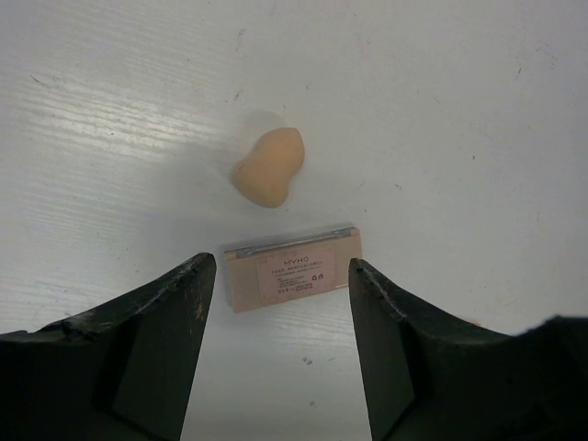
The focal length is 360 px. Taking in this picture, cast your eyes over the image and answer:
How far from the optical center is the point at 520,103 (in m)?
0.314

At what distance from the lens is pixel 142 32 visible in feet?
0.729

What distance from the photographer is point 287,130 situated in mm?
242

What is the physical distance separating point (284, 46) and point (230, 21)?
0.128ft

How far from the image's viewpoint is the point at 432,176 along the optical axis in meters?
0.301

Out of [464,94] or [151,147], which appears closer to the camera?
[151,147]

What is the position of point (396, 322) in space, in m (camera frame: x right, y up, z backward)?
(0.023, -0.022, -0.080)

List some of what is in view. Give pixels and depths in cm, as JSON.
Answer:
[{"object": "loose sponge", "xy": [268, 167], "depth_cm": 23.0}, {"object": "pink palette", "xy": [292, 268], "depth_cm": 26.8}]

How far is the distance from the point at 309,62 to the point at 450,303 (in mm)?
241

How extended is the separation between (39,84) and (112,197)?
0.077 meters

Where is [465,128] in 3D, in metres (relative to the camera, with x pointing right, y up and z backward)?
(0.144, 0.081, -0.302)

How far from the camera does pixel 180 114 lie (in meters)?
0.237

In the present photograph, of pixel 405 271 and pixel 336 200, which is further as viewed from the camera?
pixel 405 271

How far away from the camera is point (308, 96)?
0.851ft

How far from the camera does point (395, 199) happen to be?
0.294 metres

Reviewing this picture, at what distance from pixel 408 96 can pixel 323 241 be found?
0.132 m

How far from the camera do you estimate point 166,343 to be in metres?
0.098
